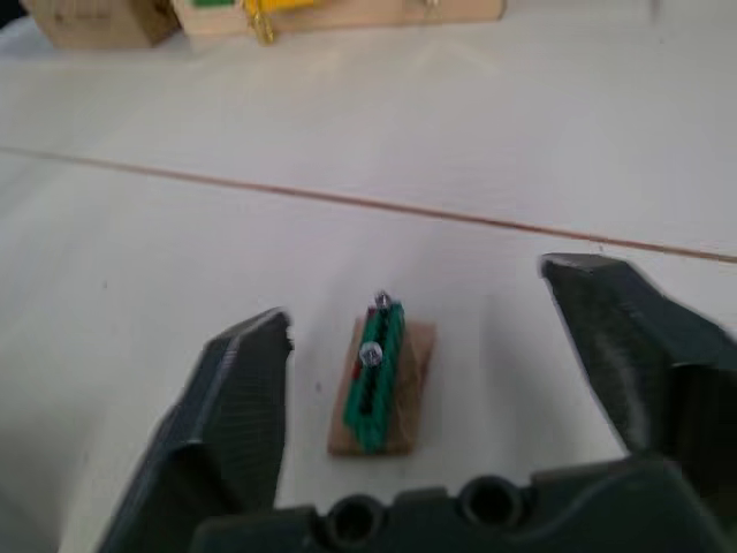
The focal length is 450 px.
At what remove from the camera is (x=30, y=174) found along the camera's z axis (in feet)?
0.922

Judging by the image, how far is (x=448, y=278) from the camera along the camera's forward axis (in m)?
0.157

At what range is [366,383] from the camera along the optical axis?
0.397 ft

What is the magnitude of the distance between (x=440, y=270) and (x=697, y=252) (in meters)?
0.086

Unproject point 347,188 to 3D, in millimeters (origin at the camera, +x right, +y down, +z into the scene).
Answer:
(-10, -37, 203)

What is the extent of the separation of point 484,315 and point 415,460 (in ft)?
0.165

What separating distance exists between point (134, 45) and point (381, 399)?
422 mm

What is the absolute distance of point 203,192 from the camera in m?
0.228

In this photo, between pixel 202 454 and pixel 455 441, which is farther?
pixel 455 441

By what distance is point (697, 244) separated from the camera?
0.152 metres

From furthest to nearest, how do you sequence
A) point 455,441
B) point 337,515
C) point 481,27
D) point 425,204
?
point 481,27
point 425,204
point 455,441
point 337,515

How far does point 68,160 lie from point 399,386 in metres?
0.274

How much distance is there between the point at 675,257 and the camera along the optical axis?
0.149 m

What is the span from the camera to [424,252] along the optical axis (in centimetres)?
16.7

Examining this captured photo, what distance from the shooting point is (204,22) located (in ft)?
1.230

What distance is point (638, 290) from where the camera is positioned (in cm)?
7.3

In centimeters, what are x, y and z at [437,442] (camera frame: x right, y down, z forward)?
(1.8, 4.7, 12.2)

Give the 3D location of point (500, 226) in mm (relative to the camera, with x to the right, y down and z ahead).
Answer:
(49, -17, 169)

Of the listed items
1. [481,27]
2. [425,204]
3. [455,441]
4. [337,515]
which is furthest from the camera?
[481,27]

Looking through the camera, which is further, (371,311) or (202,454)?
(371,311)

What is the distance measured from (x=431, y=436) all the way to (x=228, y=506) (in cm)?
6.7

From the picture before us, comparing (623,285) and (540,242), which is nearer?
(623,285)

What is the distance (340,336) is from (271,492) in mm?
73
